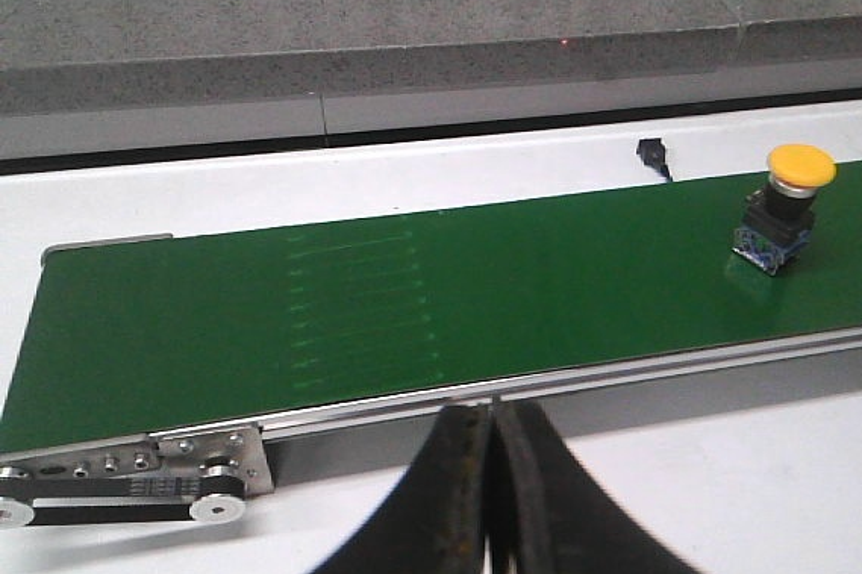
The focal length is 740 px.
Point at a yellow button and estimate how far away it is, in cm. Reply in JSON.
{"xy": [799, 164], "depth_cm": 41.3}
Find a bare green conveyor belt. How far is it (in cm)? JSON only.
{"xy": [167, 333], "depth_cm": 42.1}
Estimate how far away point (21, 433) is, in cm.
37.2
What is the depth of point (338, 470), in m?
0.44
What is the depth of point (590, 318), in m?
0.44
